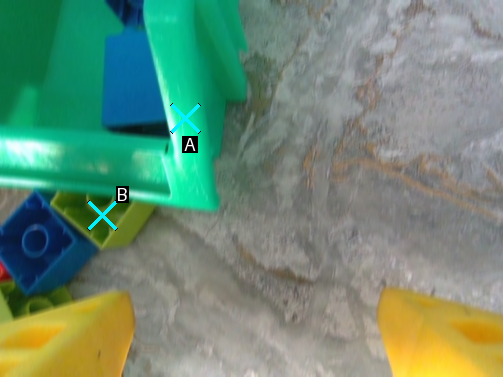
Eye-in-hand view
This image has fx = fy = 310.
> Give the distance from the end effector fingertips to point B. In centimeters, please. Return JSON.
{"result_cm": 8.2}
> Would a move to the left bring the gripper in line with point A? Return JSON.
{"result": true}
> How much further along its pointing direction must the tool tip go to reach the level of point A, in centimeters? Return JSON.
{"result_cm": 1.5}
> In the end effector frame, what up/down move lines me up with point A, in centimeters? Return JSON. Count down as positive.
{"down_cm": -5.3}
